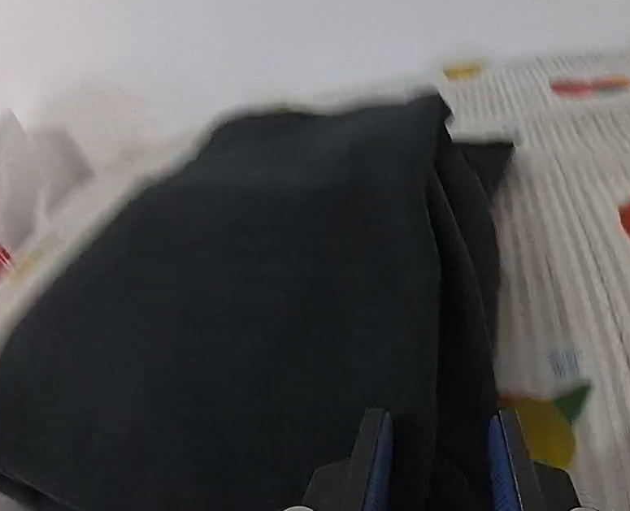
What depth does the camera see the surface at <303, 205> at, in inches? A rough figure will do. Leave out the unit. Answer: 10
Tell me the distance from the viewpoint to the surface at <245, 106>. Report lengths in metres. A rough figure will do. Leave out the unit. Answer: 0.64
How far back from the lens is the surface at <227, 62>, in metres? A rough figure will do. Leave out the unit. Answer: 0.61
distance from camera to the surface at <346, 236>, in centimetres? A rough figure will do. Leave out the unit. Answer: 24
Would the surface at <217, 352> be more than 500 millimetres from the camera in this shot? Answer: No
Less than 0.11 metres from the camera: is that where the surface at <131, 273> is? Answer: No
